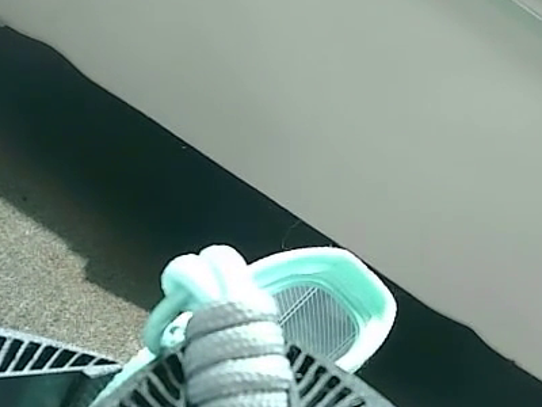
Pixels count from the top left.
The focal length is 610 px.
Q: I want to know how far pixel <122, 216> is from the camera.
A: 472 millimetres.
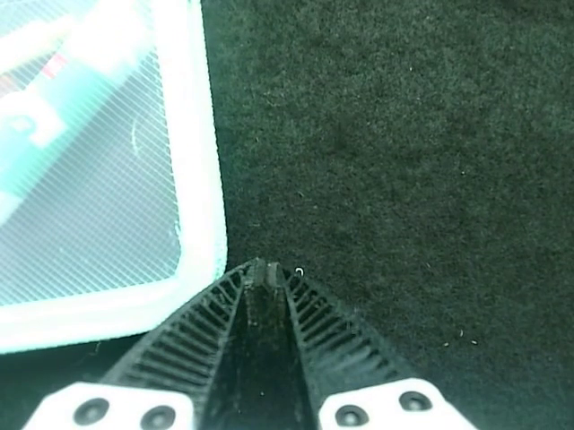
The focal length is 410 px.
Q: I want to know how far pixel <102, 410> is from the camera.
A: 74 millimetres.
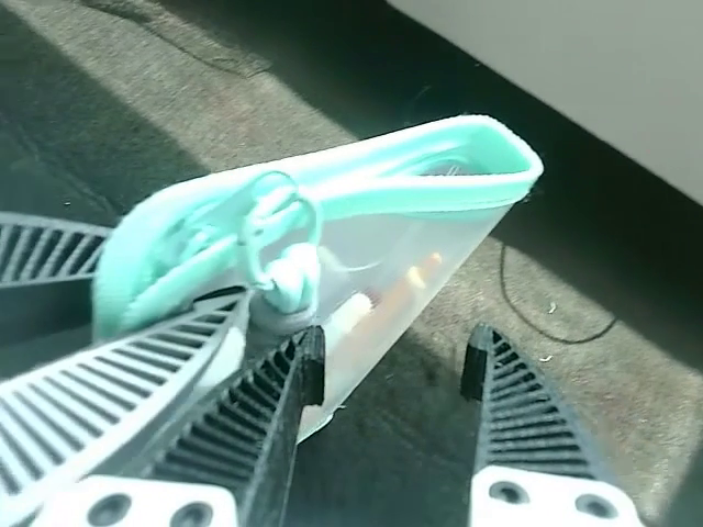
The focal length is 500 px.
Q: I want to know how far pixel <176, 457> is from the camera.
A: 82 millimetres.
